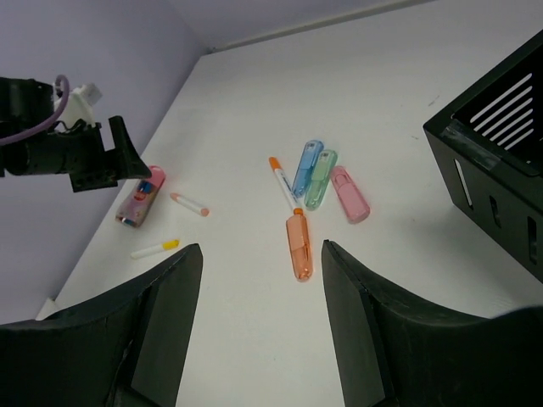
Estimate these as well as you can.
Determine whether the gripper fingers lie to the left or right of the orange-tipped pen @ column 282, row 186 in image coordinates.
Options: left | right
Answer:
left
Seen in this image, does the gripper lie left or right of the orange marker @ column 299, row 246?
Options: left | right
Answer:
left
